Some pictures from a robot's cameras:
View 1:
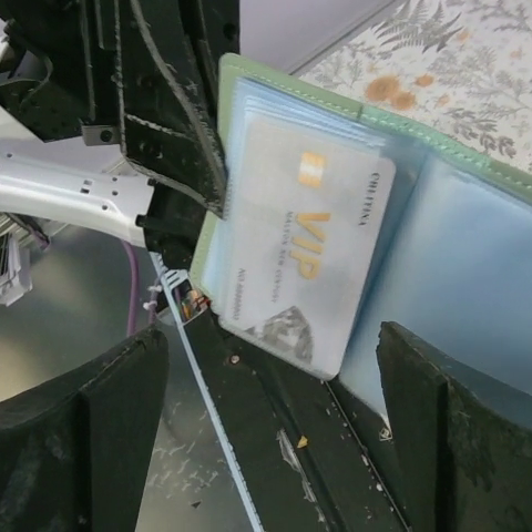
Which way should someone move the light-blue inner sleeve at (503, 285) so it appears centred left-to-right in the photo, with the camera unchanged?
left
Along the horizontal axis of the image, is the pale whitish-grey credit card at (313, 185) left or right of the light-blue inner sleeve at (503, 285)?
left
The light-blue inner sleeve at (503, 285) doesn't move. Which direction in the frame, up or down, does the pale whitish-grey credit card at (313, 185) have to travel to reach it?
down
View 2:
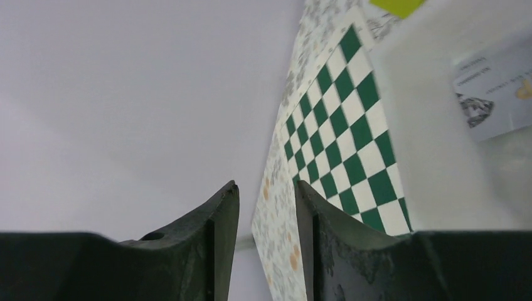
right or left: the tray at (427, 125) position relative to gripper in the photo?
right
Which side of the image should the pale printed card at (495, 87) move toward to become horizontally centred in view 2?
left
